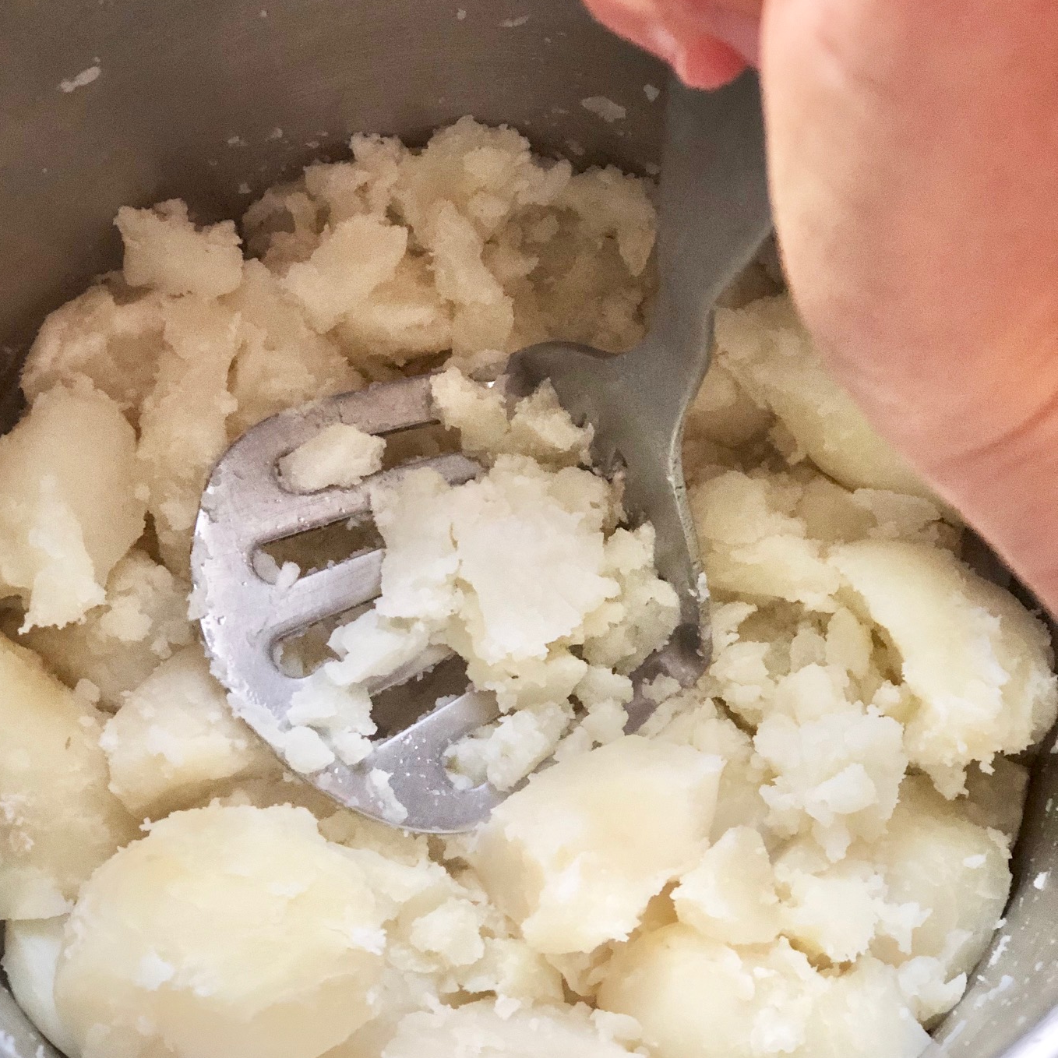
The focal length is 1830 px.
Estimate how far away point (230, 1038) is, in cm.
32.6
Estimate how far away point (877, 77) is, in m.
0.224
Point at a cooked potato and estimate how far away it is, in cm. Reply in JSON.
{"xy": [220, 950], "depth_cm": 32.8}
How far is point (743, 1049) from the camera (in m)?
0.327
